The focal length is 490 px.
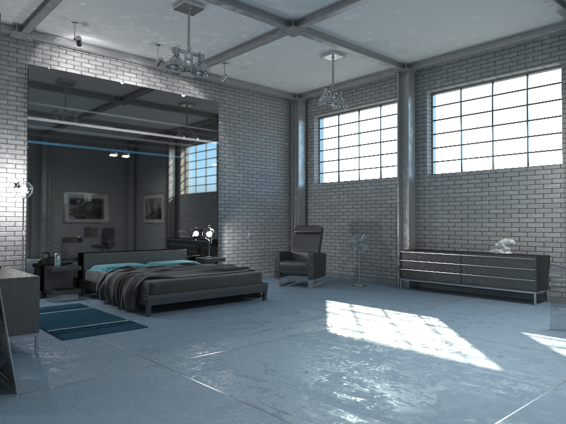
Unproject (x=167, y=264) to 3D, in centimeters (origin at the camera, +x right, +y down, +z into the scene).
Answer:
(-189, 87, 803)

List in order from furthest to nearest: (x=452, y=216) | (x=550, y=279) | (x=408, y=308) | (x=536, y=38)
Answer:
1. (x=452, y=216)
2. (x=536, y=38)
3. (x=408, y=308)
4. (x=550, y=279)

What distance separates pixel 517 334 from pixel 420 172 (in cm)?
422

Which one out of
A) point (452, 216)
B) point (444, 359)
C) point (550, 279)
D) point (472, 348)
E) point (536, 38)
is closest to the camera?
point (444, 359)

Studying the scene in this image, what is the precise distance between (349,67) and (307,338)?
5.73 metres

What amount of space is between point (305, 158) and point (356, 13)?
182 inches

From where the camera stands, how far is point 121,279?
6467mm

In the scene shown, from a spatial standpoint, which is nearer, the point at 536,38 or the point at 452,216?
the point at 536,38

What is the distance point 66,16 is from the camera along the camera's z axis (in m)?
6.79

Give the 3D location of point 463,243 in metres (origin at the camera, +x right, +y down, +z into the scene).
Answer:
(3.02, 0.53, 8.20)

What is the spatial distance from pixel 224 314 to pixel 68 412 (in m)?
3.22

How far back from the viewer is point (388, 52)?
323 inches

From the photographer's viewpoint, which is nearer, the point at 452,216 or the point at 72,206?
the point at 72,206

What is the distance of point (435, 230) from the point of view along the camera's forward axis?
8589 millimetres

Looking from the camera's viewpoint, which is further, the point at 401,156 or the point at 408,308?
the point at 401,156

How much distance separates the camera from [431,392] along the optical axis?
10.9ft

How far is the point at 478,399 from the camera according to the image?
3213mm

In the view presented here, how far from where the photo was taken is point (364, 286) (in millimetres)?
8801

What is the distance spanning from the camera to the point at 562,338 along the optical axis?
16.2 feet

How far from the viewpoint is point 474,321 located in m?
5.77

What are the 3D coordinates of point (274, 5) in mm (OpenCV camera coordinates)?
(-112, -2708, 6412)

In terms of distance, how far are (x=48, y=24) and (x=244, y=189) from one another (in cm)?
459

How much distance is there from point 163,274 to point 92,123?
9.90ft
